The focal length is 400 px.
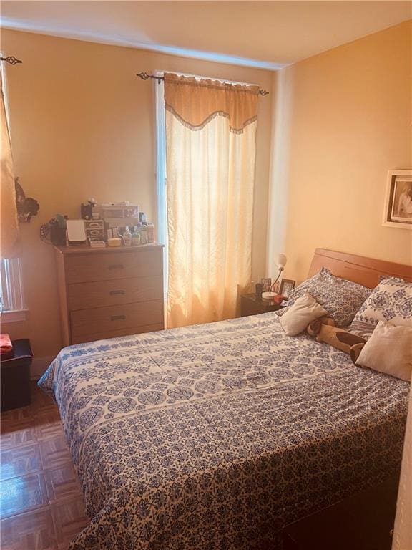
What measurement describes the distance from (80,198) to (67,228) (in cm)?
35

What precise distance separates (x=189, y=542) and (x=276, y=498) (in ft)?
1.19

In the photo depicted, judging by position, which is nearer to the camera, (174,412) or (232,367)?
(174,412)

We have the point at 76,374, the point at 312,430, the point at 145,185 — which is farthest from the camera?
the point at 145,185

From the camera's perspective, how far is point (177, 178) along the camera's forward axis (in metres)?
3.48

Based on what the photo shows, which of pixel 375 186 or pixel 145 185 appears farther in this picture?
pixel 145 185

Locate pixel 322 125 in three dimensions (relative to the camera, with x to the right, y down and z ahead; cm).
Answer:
(96, -123, 333)

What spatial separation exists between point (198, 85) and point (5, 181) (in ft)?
5.71

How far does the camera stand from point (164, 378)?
211cm

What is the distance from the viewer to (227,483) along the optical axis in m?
1.46

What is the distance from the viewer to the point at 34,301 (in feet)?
10.6

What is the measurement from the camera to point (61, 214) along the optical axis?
3.16m

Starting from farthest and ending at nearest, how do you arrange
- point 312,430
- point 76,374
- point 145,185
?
point 145,185, point 76,374, point 312,430

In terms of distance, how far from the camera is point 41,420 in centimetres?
275

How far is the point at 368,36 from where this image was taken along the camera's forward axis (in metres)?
2.85

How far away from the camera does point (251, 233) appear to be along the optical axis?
13.0ft

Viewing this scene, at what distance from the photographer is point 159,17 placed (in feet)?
8.45

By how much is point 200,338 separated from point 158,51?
234 cm

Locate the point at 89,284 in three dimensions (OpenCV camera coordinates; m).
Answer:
(-0.85, 0.07, 2.96)

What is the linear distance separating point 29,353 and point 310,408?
207 cm

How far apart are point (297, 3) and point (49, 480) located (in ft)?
9.95

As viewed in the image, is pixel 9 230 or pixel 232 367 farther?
pixel 9 230

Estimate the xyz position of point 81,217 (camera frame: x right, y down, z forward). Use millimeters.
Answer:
(-1005, -464, 3244)
